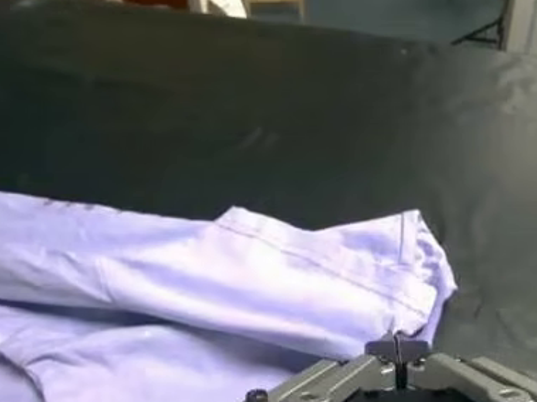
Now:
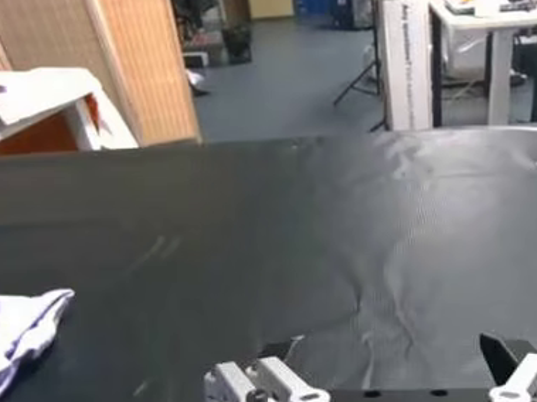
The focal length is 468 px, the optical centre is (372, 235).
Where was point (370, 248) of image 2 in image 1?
[462, 189]
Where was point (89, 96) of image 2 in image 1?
out of view
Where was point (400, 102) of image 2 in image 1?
[524, 8]
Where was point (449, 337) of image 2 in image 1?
[523, 307]
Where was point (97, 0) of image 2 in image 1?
out of view
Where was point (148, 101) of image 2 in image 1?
out of view
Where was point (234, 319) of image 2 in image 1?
hidden
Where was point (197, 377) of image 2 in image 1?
hidden
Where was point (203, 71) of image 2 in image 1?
out of view
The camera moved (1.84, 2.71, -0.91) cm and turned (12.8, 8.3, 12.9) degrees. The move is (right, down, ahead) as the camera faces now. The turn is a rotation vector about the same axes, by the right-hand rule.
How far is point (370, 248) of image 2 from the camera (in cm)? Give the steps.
In image 1: (462, 189)
Lens distortion: small
Without the rotation = (462, 189) rotated by (-12.8, -8.3, -12.9) degrees = (393, 282)
Disparity in y = 282 - 248 = 34 px
Pixels from centre = 282 - 235 = 47 px
Depth = (focal length * move down - pixels from centre * move ahead) / disparity = (468 * 2.71 - 47 * (-0.91)) / 34 = (1268.28 - (-42.77)) / 34 = 1311.05 / 34 = 38.6 cm
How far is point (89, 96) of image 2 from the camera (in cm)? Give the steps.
In image 1: out of view, so can't triangulate
Depth by eye ≈ 117.2 cm
